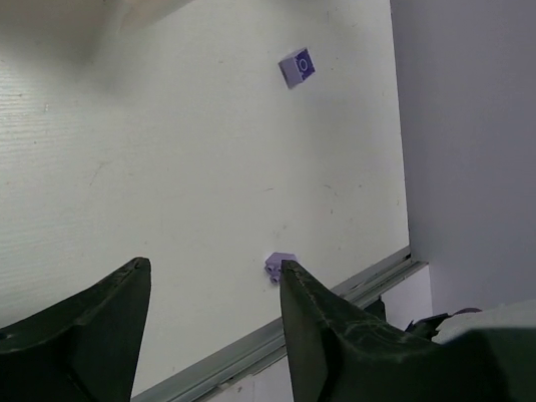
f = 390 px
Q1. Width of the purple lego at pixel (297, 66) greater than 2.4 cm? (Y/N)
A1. Y

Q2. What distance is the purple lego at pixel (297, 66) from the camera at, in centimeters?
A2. I'd estimate 45.7 cm.

